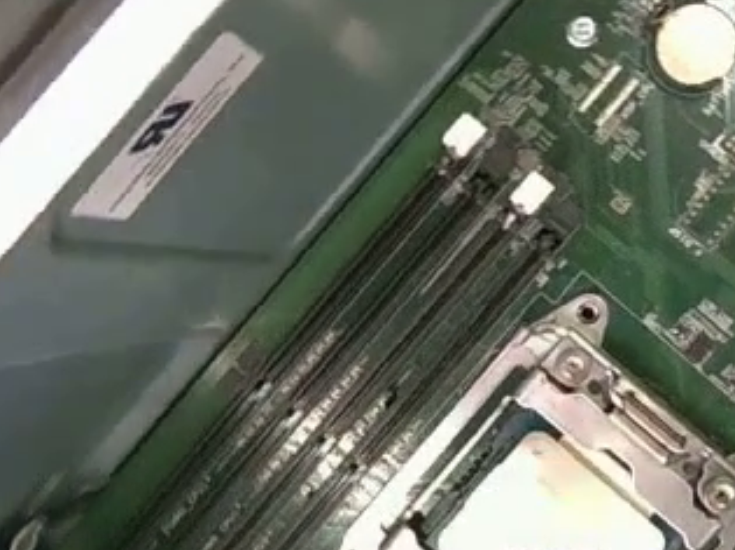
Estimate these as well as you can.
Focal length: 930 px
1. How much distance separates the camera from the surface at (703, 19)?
That's 0.213 metres.
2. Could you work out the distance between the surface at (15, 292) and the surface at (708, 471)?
Approximately 0.160 metres.
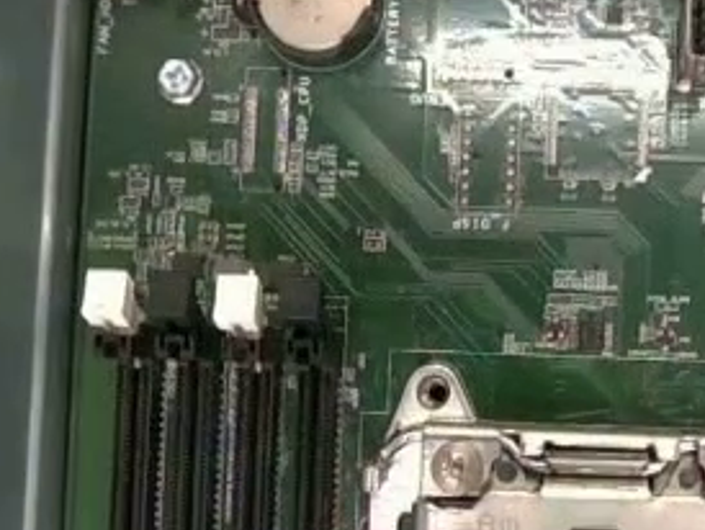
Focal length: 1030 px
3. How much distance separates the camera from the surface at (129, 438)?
That's 0.178 metres.
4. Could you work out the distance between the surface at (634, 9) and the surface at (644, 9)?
Approximately 0.002 metres.
